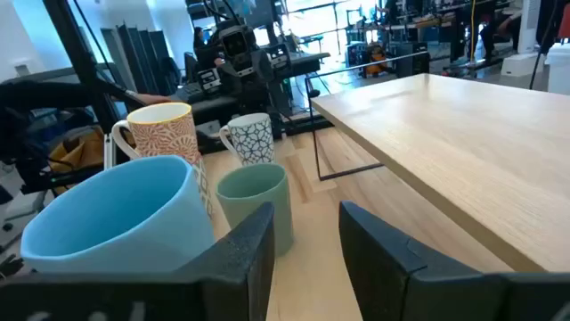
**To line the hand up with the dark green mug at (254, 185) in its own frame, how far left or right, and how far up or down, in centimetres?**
Left by 4.9 cm / down by 11.5 cm.

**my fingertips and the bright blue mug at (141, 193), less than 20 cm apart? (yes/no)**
Yes.

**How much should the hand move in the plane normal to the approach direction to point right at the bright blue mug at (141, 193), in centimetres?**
Left by 10.7 cm / down by 3.3 cm.

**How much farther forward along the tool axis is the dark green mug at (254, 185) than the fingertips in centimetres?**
26.5 cm.

